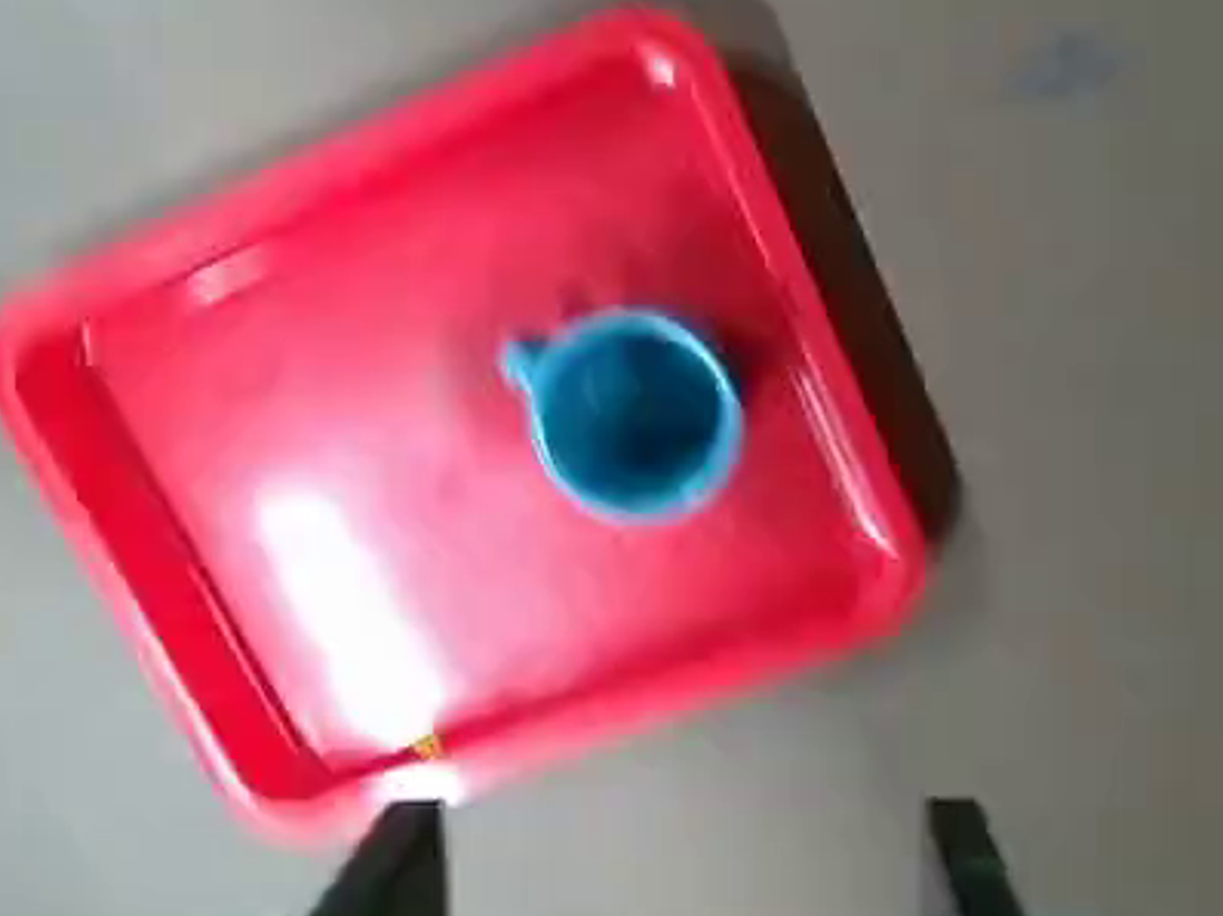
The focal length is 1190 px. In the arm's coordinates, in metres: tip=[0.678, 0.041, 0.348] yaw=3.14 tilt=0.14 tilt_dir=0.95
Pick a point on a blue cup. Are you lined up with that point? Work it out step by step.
Blue cup: pixel (634, 401)
Spot straight below the gripper: (806, 371)
Gap right in the picture ≈ -0.071 m
Gap up in the picture ≈ -0.016 m
Picture right, in the arm's axes = (cos(yaw), sin(yaw)) = (cos(3.14), sin(3.14)) = (-1.000, 0.002)
Picture up, in the arm's axes = (-sin(yaw), cos(yaw)) = (-0.002, -1.000)
Move = gap right × picture right + gap up × picture up = -0.071 × (-1.000, 0.002) + (-0.016) × (-0.002, -1.000) = (0.071, 0.016) m
Target = tip + move = (0.678, 0.041) + (0.071, 0.016) = (0.749, 0.057) m
Length of the move = √(0.071² + 0.016²) = 0.073 m
Lined up (within 0.02 m)? 0.073 ≥ 0.02, so no
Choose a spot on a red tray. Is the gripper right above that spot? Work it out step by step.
Red tray: pixel (265, 416)
Spot straight below the gripper: (806, 371)
Gap right in the picture ≈ -0.234 m
Gap up in the picture ≈ -0.025 m
Picture right, in the arm's axes = (cos(yaw), sin(yaw)) = (cos(3.14), sin(3.14)) = (-1.000, 0.002)
Picture up, in the arm's axes = (-sin(yaw), cos(yaw)) = (-0.002, -1.000)
Move = gap right × picture right + gap up × picture up = -0.234 × (-1.000, 0.002) + (-0.025) × (-0.002, -1.000) = (0.234, 0.025) m
Target = tip + move = (0.678, 0.041) + (0.234, 0.025) = (0.912, 0.066) m
Length of the move = √(0.234² + 0.025²) = 0.235 m
Lined up (within 0.02 m)? 0.235 ≥ 0.02, so no
